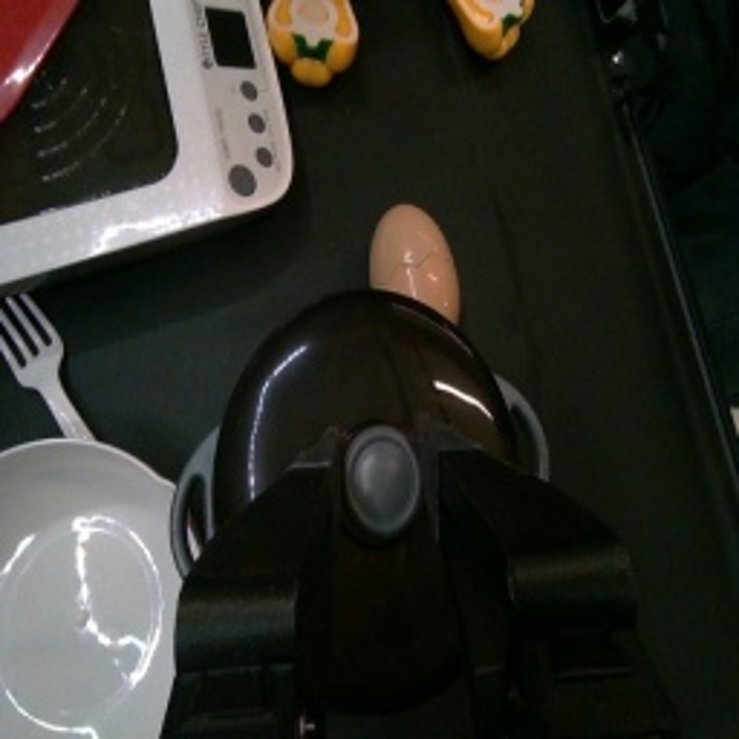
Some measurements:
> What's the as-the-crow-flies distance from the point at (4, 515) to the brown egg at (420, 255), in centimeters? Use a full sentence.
distance from the point at (4, 515) to the brown egg at (420, 255) is roughly 22.5 cm
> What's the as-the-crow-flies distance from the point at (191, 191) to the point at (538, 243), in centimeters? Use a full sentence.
distance from the point at (191, 191) to the point at (538, 243) is roughly 21.9 cm
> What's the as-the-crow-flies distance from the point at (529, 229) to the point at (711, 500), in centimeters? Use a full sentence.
distance from the point at (529, 229) to the point at (711, 500) is roughly 18.8 cm
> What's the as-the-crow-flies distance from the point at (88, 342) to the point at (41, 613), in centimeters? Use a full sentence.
distance from the point at (88, 342) to the point at (41, 613) is roughly 10.4 cm
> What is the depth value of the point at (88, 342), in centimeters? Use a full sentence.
The camera sees the point at (88, 342) at a depth of 24.7 cm.
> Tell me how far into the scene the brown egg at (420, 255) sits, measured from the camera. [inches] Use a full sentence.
The brown egg at (420, 255) lies at roughly 10.0 in from the camera.
